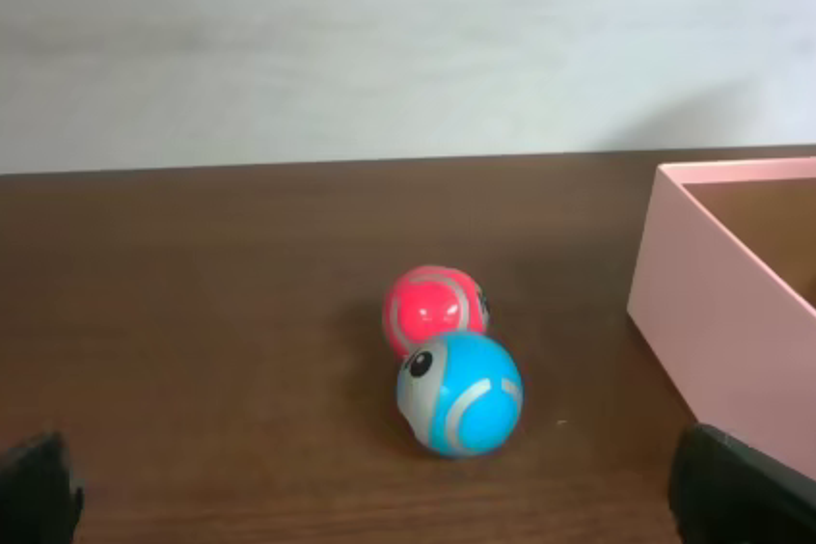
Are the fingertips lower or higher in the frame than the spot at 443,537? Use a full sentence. In the frame, the fingertips appear higher than the spot at 443,537.
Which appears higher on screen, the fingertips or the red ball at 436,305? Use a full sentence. The red ball at 436,305 is higher in the image.
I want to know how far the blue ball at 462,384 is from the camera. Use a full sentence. The distance from the camera to the blue ball at 462,384 is 10.8 inches.
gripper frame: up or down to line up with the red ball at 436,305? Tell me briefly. Go down.
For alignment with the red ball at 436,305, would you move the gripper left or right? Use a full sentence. To line up with the red ball at 436,305, the gripper must shift right.
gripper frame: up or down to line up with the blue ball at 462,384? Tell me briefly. It's down.
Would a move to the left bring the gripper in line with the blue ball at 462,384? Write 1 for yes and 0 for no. 0
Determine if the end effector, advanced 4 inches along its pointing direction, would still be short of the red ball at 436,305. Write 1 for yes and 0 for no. 1
